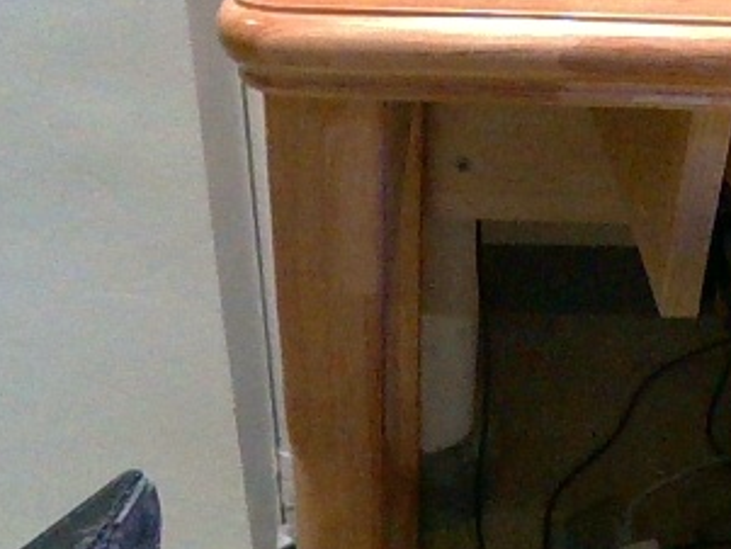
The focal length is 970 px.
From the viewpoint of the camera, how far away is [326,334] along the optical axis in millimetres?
350

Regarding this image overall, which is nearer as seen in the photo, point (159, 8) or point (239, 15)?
point (239, 15)

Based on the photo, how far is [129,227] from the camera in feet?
2.202

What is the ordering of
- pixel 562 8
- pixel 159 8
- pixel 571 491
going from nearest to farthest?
1. pixel 562 8
2. pixel 159 8
3. pixel 571 491

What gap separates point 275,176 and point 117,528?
0.238 meters

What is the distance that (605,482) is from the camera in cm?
112.5

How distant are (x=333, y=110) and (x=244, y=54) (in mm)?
32

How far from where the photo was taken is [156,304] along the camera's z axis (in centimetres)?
70.1

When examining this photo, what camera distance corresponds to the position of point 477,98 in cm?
28.5

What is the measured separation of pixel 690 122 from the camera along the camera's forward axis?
0.296 meters

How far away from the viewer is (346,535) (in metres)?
0.406

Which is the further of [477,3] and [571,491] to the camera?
[571,491]

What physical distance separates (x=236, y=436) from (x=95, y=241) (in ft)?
0.611

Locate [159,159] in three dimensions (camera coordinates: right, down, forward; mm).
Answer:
(-132, -74, 647)

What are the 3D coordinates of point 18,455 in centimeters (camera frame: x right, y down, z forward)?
(-26.8, 14.1, 77.4)

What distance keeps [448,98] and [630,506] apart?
0.908 m

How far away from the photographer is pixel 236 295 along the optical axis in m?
0.711

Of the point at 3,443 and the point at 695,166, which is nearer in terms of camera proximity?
the point at 695,166

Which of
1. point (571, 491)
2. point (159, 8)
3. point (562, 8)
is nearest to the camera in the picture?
point (562, 8)

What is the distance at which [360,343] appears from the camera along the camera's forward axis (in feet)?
1.160

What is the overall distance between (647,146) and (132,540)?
0.282 metres

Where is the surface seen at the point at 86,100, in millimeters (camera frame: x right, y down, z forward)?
(-174, -109, 630)

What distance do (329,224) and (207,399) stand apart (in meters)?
0.442
